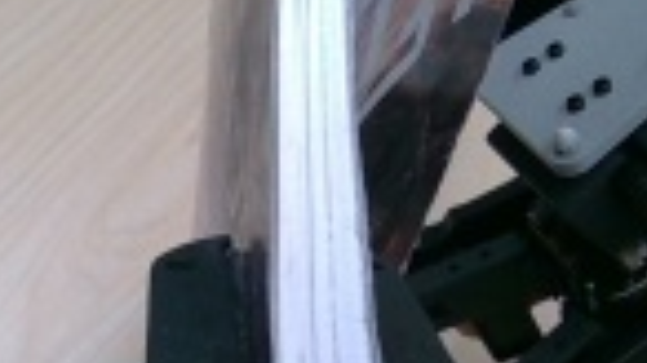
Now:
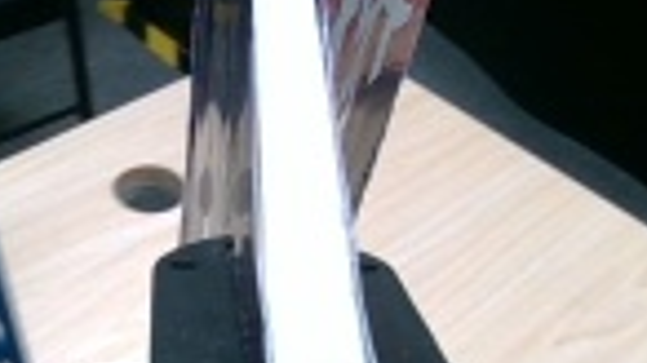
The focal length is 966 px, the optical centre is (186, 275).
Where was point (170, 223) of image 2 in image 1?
out of view
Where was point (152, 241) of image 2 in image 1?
out of view
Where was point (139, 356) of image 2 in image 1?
out of view
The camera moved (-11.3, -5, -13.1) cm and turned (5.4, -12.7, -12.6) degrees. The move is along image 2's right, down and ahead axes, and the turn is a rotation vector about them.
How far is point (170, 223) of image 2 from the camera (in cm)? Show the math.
Match in image 1: out of view, so can't triangulate
Estimated depth ≈ 63.8 cm
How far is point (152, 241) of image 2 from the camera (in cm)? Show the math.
Match in image 1: out of view, so can't triangulate
Estimated depth ≈ 62.6 cm
